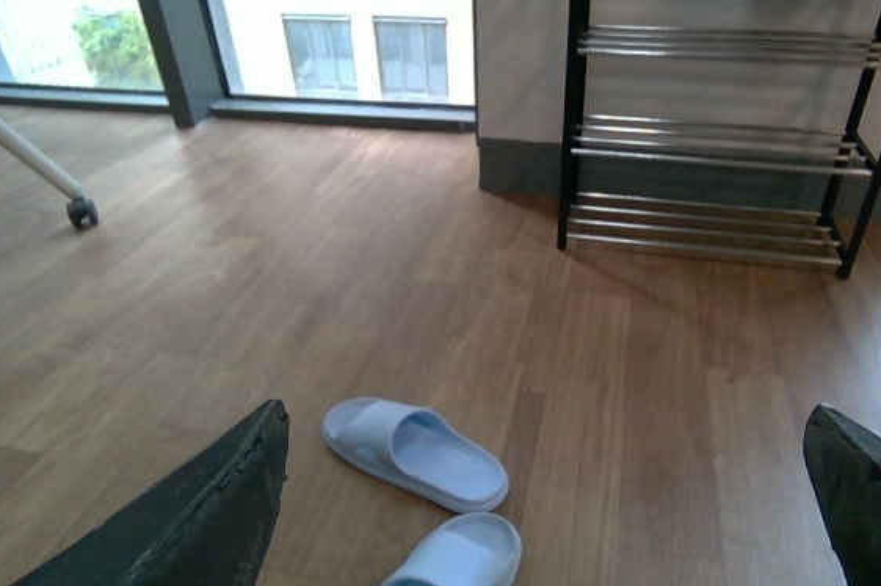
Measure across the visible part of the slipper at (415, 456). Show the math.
Actual size: about 9.3 cm
Endpoints: (401, 487), (435, 413)
Apparent size = sqrt((435 - 401)^2 + (487 - 413)^2) = 81 px
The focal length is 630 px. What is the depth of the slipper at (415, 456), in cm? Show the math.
Distance from the camera = focal length * actual size / apparent size = 630 * 9.3 / 81 = 72.3 cm
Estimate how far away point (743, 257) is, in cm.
112.3
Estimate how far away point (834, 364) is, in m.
0.874
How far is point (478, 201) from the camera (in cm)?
130.1
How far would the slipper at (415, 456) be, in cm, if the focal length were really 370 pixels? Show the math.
Distance from the camera = focal length * actual size / apparent size = 370 * 9.3 / 81 = 42.5 cm
